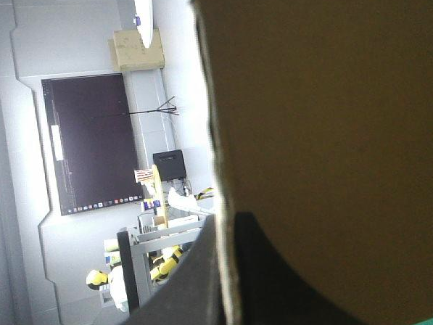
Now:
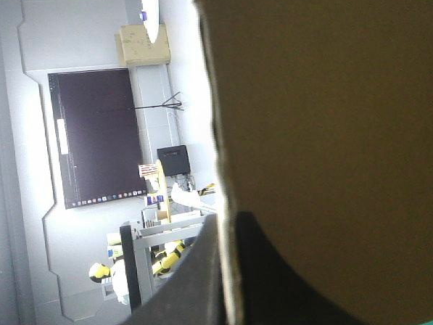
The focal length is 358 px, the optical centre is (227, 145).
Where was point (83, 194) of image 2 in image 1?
[78, 201]
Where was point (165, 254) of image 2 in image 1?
[162, 260]
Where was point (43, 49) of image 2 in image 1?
[36, 56]
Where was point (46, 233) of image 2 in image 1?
[42, 241]
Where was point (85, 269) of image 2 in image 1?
[82, 276]
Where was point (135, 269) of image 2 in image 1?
[133, 275]
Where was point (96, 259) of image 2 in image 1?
[94, 266]
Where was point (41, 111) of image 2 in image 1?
[35, 118]
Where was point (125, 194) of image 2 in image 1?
[121, 200]
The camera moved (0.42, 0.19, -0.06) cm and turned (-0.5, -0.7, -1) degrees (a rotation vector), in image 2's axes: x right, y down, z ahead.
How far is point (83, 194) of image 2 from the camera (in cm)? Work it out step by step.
Match in image 1: (78, 201)
Lens distortion: small
Without the rotation = (78, 201) rotated by (0.5, 0.7, 1) degrees = (82, 195)
Disparity in x = 82 - 83 = -1 px, too small to triangulate
Depth by eye ~ 408.8 cm
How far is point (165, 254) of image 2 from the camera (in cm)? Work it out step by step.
Match in image 1: (162, 260)
Lens distortion: small
Without the rotation = (162, 260) rotated by (0.5, 0.7, 1) degrees = (165, 255)
Disparity in y = 255 - 254 = 1 px, too small to triangulate
Depth by eye ~ 337.6 cm
